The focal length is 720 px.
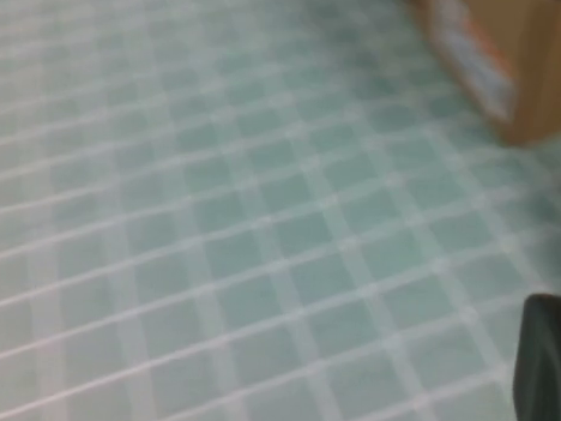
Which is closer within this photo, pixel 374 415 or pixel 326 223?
pixel 374 415

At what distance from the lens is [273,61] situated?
1.959ft

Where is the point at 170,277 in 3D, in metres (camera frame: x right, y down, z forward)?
(-0.070, 0.043, 0.464)

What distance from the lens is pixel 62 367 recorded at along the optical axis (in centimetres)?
43.1

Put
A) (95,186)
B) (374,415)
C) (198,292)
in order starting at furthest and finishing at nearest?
1. (95,186)
2. (198,292)
3. (374,415)

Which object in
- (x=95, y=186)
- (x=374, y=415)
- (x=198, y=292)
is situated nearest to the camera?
(x=374, y=415)

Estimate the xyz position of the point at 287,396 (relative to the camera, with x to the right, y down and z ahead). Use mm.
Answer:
(4, 102, 401)

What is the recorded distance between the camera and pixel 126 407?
1.341 ft

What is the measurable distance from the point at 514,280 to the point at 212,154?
0.231 meters

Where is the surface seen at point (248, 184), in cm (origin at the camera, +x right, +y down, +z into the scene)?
(-2.2, -1.9, 50.9)

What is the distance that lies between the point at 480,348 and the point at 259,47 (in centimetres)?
32.6

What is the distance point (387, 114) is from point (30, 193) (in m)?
0.267

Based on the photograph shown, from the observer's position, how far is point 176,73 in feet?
1.973

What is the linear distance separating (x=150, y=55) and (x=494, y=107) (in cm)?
29.4

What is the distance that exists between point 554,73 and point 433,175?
101 millimetres

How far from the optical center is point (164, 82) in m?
0.596

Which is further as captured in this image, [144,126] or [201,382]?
[144,126]

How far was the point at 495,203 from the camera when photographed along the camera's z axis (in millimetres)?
470

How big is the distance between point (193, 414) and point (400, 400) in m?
0.113

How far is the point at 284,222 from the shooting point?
0.482 m

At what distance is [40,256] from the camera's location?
0.489 m

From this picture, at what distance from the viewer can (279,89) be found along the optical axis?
57.3cm
